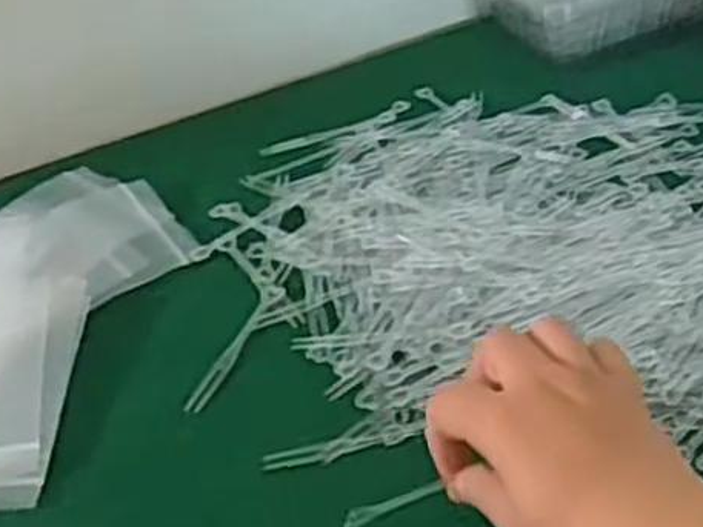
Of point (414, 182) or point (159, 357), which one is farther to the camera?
point (414, 182)

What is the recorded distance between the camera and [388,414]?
50.4 cm

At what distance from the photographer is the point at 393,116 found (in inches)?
27.01

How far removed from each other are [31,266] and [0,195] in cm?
8.5

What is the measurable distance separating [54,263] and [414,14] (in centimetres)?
52.4

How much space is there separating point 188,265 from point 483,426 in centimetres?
23.4

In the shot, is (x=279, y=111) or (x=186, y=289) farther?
(x=279, y=111)

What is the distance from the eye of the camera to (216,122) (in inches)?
28.09

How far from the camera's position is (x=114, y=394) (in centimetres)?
53.1

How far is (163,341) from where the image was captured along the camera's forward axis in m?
0.55

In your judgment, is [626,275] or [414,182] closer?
[626,275]

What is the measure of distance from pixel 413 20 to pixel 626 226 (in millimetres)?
499

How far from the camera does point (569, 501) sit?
15.32 inches

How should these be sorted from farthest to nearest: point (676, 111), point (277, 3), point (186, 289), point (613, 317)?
point (277, 3)
point (676, 111)
point (186, 289)
point (613, 317)

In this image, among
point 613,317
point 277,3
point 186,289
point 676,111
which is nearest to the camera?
point 613,317

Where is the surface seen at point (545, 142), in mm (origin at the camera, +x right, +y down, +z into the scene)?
(115, -72, 641)

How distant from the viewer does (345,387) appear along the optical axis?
51.9 centimetres

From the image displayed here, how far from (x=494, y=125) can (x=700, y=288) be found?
18.7 centimetres

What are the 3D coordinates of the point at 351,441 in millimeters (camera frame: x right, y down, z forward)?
(1, 79, 495)

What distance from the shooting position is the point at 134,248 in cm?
60.8

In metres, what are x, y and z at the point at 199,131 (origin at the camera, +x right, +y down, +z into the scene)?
(-0.096, -0.084, 0.706)

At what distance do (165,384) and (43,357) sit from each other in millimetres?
60

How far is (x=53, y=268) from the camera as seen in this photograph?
0.59 metres
